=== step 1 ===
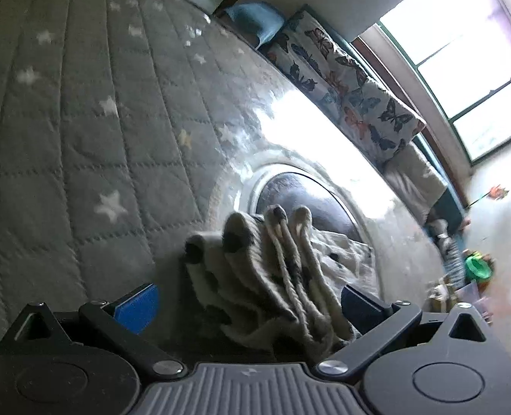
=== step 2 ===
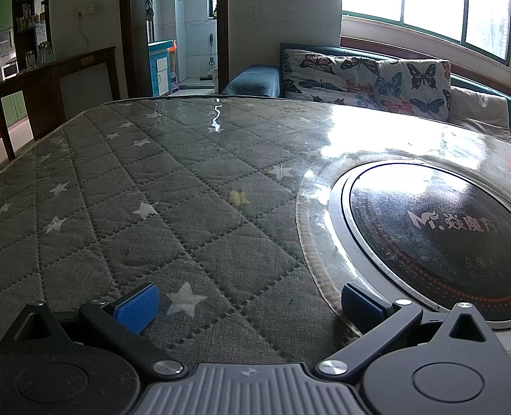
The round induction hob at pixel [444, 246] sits 8 in from the camera.
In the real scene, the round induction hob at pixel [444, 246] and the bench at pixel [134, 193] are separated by 10 in, point to point.
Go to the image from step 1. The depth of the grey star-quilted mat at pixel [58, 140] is 6 in.
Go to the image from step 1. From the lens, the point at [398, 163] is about 71 in away.
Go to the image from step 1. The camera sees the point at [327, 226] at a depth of 13 in.
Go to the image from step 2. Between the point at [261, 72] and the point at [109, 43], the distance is 52 in.
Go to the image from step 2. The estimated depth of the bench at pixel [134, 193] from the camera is 9 in.
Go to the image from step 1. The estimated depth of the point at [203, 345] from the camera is 7 in.
